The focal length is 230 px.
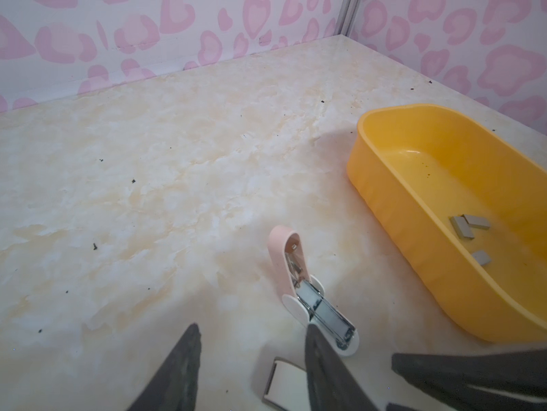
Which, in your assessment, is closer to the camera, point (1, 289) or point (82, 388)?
point (82, 388)

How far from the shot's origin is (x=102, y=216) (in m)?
0.222

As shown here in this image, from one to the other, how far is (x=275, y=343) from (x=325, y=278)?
0.073 meters

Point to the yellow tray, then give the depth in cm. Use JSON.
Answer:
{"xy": [375, 185], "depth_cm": 26.1}

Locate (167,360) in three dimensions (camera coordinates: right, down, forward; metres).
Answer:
(-0.034, 0.046, 0.070)

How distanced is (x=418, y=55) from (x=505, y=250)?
498 millimetres

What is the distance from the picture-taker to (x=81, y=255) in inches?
7.74

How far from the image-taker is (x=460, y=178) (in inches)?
13.12

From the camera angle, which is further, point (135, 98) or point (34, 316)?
point (135, 98)

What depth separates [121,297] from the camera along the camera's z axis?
0.601 ft

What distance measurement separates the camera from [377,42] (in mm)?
634

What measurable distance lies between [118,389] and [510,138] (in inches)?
24.35

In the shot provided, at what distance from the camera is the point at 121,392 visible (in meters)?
0.150

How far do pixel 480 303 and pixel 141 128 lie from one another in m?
0.401

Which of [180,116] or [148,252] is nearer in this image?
[148,252]

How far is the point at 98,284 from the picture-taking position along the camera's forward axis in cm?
18.6

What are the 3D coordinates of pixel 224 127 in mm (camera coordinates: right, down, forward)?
(-75, -108, 336)

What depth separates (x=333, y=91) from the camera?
0.444m
